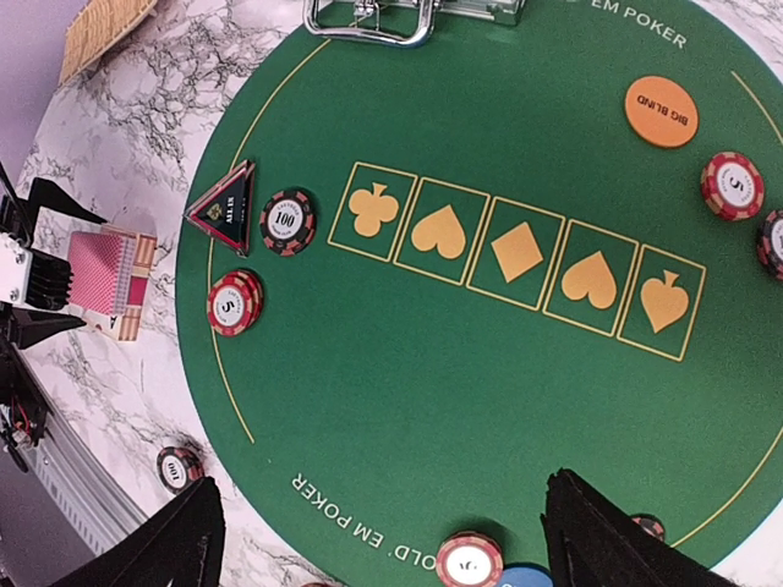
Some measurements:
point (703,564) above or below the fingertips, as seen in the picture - below
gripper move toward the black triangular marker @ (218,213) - 11.8 cm to the left, 1.2 cm up and 22.1 cm forward
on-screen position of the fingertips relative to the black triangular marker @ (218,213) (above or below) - below
